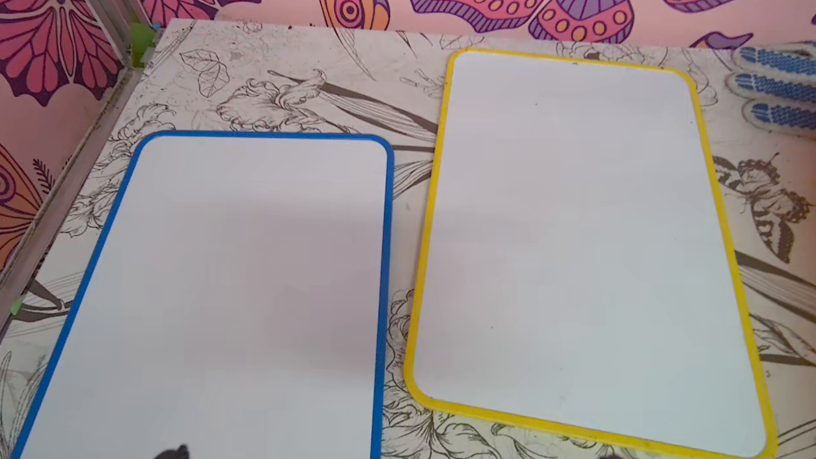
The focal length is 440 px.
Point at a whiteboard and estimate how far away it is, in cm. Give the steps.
Location: (220, 349)
Edge pixels: (48, 369), (381, 385)
Size in pixels = √((381 - 48)² + (385 - 369)²) = 333 px
Real size ≈ 21.1 cm
Distance = focal length · real size / size in pixels = 440 · 21.1 / 333 = 27.9 cm
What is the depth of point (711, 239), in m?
0.311
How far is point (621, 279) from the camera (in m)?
0.298
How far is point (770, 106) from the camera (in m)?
0.362
